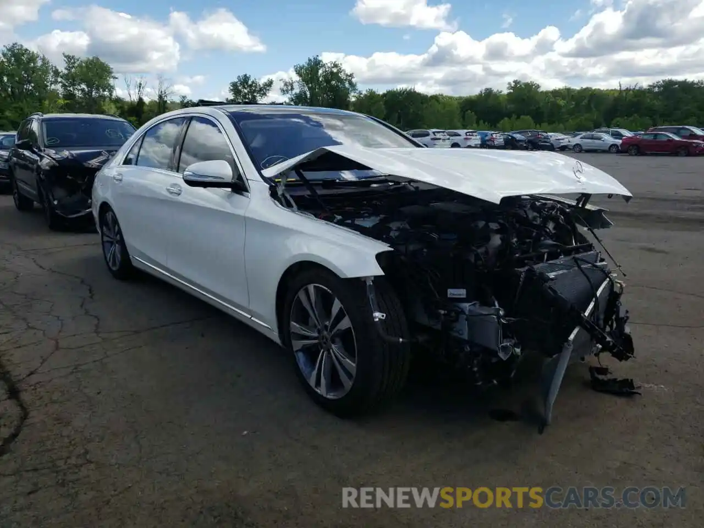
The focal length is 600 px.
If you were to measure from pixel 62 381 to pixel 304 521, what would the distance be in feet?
7.12

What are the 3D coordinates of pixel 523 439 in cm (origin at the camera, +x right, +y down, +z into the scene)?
(90, 92, 315)

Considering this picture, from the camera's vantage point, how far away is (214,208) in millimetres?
4121

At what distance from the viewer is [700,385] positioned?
148 inches

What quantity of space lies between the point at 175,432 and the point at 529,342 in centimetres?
194

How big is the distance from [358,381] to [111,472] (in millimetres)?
1272

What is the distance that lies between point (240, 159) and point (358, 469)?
218 centimetres

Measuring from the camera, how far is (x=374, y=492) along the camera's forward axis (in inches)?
107

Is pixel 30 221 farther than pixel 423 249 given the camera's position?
Yes

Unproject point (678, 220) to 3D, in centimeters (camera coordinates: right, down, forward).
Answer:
(560, -75, 1030)

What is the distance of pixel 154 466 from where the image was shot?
9.62 ft

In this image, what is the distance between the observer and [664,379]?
12.6ft

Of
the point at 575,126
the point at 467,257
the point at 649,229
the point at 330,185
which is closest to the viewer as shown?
the point at 467,257

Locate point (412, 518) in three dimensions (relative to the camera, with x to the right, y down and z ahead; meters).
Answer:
(0.26, 1.08, 2.56)

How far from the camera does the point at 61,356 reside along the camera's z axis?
4309 mm

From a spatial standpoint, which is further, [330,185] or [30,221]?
[30,221]

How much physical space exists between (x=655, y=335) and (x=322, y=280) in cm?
290

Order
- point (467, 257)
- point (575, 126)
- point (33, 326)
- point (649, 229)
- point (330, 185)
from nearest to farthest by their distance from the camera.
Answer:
point (467, 257), point (330, 185), point (33, 326), point (649, 229), point (575, 126)

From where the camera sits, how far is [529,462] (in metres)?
2.94

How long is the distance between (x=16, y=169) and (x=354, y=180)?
927 cm

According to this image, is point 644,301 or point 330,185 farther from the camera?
point 644,301

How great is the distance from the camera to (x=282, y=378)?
392 cm

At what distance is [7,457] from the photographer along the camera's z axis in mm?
3016
